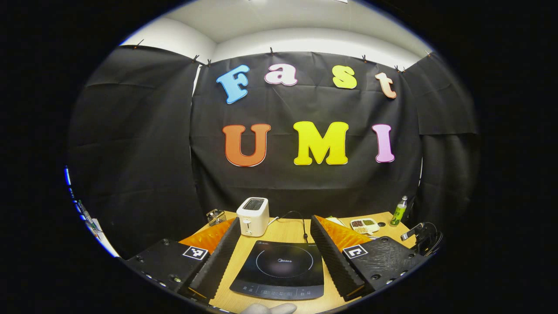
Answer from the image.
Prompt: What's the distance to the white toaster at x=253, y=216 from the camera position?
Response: 0.534 metres

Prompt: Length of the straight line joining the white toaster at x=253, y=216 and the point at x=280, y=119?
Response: 0.631 metres

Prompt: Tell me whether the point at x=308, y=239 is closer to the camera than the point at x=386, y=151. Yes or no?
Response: yes

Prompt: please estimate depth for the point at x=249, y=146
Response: 0.835 metres

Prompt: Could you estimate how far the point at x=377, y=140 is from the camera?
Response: 0.725 metres

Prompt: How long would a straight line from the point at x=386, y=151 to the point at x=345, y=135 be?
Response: 0.322 metres

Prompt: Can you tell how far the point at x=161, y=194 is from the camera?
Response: 0.584 metres

